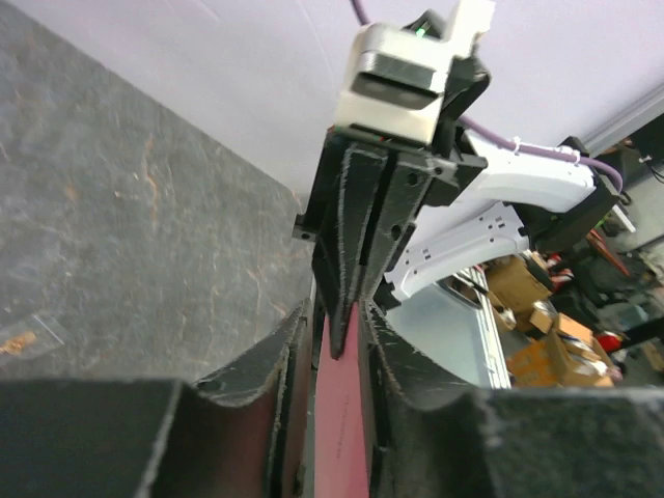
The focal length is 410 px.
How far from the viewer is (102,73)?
644mm

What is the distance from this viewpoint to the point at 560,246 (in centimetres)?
52.0

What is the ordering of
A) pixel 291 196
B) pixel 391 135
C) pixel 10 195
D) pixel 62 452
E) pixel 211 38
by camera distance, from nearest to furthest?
pixel 62 452 < pixel 391 135 < pixel 10 195 < pixel 211 38 < pixel 291 196

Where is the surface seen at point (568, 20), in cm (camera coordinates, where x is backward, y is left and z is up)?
(-61.2, -34.9, 34.9)

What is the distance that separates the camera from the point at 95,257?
47.9cm

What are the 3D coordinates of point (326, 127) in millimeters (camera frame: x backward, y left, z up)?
(-759, 23, 229)

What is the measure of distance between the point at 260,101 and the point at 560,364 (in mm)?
2287

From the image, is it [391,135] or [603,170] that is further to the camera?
[603,170]

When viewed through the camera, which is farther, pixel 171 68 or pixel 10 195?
pixel 171 68

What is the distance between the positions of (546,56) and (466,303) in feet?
1.958

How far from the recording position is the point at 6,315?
0.391 meters

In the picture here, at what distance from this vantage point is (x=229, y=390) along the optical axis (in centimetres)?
7.5

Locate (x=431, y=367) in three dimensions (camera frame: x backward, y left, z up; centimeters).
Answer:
(-8.4, -1.9, -2.4)

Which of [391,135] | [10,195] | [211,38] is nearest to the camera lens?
[391,135]

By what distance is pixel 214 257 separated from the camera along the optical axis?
59.6 centimetres

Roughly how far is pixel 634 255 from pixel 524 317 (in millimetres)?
1659

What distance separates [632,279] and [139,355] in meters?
4.168

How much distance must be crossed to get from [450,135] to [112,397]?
1.065 ft

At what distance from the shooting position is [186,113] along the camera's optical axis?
0.722 m

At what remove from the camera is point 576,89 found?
0.683 m

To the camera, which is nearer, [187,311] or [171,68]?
[187,311]

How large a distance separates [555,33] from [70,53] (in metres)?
0.752

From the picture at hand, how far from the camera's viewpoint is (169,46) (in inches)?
26.31
